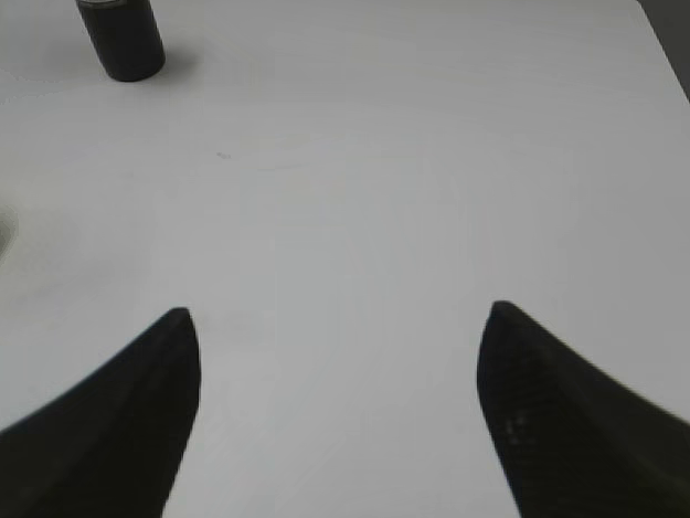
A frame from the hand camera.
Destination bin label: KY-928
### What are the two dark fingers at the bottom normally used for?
Gripping and picking things up

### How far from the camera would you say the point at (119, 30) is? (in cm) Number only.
45.9

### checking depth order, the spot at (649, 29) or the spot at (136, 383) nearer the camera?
spot at (136, 383)

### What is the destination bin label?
The destination bin label is KY-928.

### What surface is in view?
A plain whitish-grey tabletop

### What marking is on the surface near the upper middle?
A small, faint dark mark

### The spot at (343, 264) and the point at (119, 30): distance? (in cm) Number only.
28.7

